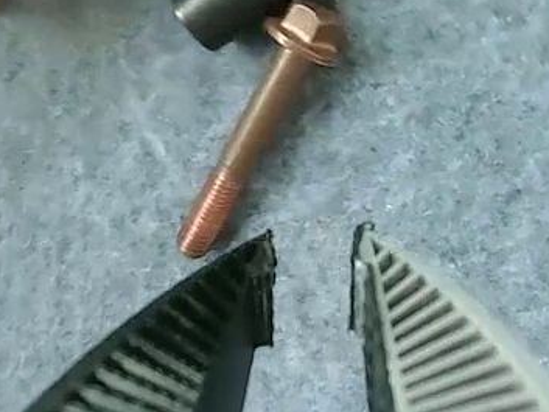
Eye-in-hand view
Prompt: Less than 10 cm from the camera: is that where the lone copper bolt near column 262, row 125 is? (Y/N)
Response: N

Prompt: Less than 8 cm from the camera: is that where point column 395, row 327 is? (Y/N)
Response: N

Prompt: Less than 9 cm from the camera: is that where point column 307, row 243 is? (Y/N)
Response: N

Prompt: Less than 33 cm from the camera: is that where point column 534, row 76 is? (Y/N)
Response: Y

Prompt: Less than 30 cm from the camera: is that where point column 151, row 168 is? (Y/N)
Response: Y

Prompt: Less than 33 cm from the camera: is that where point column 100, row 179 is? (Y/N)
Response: Y

